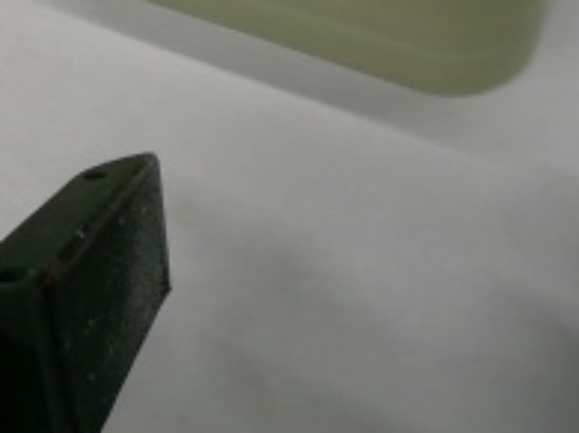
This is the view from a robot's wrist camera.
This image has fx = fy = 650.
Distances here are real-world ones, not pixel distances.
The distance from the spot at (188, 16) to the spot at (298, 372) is 0.09m.
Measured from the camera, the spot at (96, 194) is 0.08m away.
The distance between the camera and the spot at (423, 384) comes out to 0.11m.
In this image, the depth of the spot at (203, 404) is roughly 0.11m.
